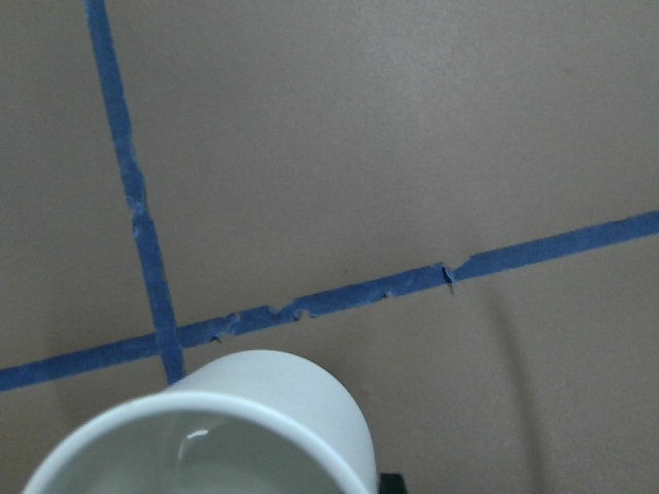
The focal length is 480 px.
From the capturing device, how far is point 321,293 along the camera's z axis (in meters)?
0.208

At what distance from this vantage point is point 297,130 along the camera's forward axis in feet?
0.702

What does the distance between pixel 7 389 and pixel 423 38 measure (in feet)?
0.796

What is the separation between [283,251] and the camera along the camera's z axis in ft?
0.689

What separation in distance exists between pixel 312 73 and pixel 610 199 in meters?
0.142

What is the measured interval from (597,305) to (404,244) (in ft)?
0.281

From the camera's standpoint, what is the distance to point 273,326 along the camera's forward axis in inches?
8.17

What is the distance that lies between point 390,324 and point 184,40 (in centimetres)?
15.9

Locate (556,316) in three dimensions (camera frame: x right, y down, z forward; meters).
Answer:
(0.096, 0.030, 0.203)

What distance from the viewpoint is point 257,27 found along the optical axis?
21.8 cm

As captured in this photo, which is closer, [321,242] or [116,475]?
[116,475]

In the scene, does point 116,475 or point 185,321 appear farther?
point 185,321

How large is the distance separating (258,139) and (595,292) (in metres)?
0.161

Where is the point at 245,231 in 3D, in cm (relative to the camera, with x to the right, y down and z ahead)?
(-3.8, -0.6, 21.1)

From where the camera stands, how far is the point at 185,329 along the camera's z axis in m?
0.209

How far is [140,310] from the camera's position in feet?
0.691

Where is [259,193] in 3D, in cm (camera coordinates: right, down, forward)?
(-3.2, -2.3, 21.2)

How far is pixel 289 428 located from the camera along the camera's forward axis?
0.143 metres

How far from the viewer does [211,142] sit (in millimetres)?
215

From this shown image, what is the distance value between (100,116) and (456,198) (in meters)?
0.165
